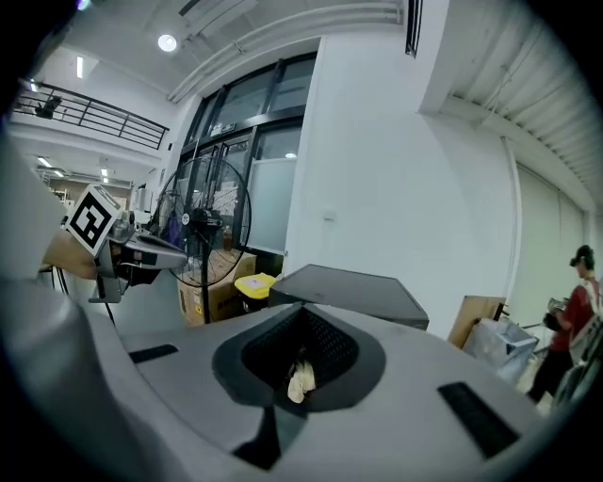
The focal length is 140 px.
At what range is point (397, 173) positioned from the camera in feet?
3.28

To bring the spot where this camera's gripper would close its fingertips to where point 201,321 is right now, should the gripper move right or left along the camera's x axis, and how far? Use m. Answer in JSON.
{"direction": "left", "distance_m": 0.929}

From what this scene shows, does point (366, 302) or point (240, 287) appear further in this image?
point (240, 287)

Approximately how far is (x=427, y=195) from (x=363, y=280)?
2.903 ft

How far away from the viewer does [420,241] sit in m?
0.95

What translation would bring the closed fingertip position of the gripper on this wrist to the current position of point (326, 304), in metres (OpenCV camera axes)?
(0.078, 0.180, 0.344)

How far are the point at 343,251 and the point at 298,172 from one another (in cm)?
84.3

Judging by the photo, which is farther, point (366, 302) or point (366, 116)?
point (366, 116)

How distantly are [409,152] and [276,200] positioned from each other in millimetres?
1526

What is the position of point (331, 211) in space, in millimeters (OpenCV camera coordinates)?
(221, -209, 1199)

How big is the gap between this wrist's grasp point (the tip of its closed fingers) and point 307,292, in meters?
0.46

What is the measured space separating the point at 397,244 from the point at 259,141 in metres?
2.29

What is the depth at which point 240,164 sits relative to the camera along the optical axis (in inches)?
78.99

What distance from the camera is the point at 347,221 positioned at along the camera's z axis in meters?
1.16

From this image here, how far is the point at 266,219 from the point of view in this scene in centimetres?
184.0

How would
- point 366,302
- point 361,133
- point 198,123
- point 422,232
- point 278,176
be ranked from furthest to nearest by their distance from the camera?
1. point 198,123
2. point 278,176
3. point 361,133
4. point 422,232
5. point 366,302

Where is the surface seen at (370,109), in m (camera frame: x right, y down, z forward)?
(0.632, -1.222, 1.035)

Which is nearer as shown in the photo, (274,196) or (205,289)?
(205,289)

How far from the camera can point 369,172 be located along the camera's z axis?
1.08 m

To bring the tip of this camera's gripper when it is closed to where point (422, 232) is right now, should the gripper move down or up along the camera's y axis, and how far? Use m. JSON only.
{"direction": "up", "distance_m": 0.082}

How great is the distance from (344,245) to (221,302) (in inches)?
49.63

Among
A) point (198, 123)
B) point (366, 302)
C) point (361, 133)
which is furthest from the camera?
point (198, 123)

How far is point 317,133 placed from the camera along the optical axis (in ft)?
4.03

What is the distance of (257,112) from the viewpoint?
6.567 ft

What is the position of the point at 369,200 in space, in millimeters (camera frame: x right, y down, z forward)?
(525, -291, 1087)

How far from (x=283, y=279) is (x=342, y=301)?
0.961ft

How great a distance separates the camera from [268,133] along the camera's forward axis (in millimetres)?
1872
